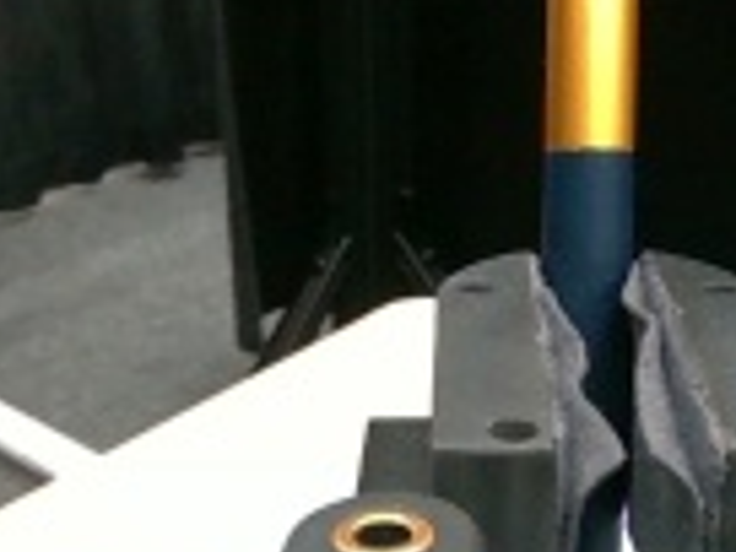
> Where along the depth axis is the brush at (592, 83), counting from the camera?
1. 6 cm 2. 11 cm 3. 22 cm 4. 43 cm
2
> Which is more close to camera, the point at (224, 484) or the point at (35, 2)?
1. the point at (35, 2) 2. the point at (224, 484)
2
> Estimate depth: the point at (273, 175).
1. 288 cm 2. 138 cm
2
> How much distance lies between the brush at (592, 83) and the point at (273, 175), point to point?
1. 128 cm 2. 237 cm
1
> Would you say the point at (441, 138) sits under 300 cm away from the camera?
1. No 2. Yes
2
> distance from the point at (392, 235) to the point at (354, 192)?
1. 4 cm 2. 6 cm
2
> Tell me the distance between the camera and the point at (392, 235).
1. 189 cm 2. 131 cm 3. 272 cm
2
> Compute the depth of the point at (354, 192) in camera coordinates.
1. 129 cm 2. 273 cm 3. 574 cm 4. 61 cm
1
